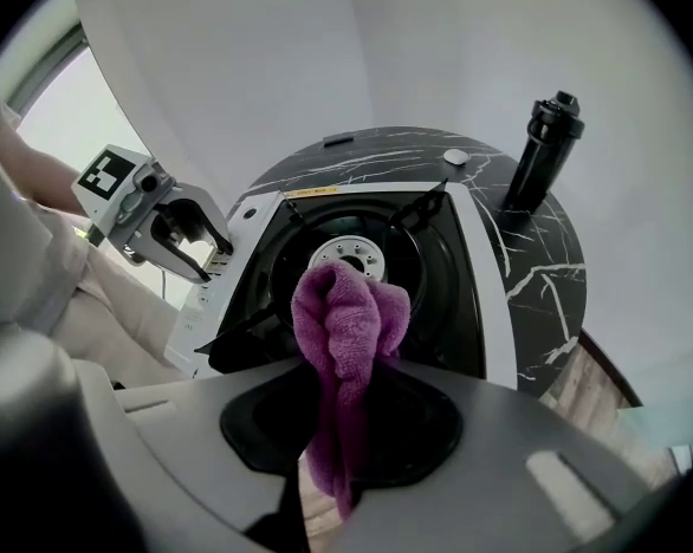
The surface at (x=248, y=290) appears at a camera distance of 16cm.
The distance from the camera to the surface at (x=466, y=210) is 16cm.
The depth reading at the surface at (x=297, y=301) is 10cm.
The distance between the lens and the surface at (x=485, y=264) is 13cm.
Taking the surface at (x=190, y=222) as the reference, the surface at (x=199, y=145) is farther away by 26cm.
